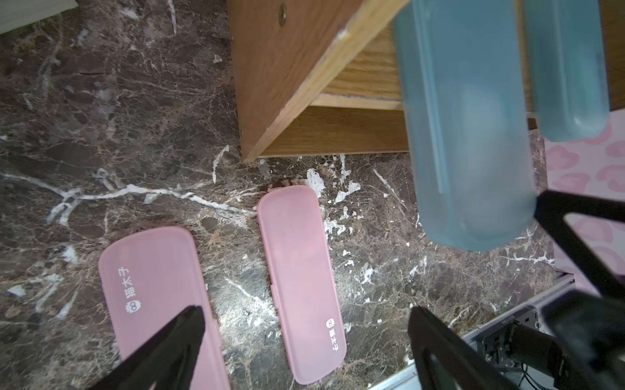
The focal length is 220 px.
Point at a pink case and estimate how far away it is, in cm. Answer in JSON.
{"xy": [289, 214], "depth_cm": 25.3}
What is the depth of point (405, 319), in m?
0.33
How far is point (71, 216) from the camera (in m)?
0.19
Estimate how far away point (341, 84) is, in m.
0.10
